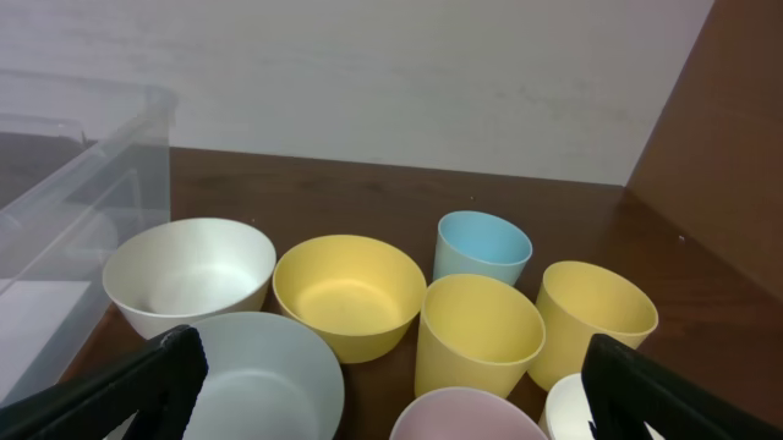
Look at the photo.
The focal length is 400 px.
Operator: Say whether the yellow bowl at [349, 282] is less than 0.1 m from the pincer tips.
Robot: nope
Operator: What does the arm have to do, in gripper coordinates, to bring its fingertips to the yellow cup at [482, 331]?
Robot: right by 0.066 m, down by 0.120 m, forward by 0.152 m
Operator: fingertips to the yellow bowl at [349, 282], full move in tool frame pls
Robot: left by 0.037 m, down by 0.135 m, forward by 0.237 m
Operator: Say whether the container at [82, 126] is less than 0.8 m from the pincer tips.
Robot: yep
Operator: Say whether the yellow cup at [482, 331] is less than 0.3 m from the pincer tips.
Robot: yep
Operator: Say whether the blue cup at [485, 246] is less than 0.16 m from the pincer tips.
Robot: nope
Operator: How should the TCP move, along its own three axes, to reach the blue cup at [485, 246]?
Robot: right by 0.085 m, down by 0.098 m, forward by 0.241 m
